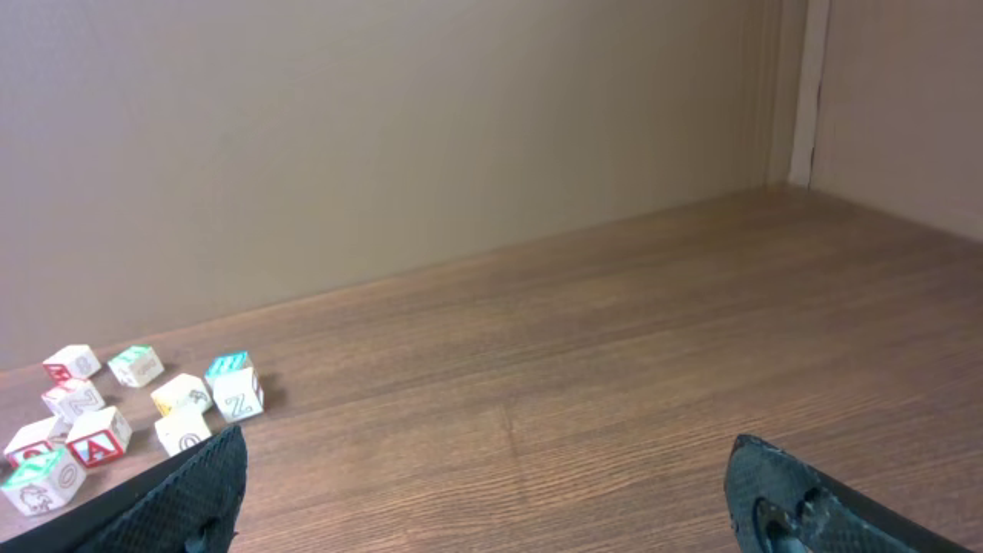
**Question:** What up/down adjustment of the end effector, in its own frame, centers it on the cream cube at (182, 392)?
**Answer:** down: 19.3 centimeters

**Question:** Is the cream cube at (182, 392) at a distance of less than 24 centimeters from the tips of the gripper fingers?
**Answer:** nope

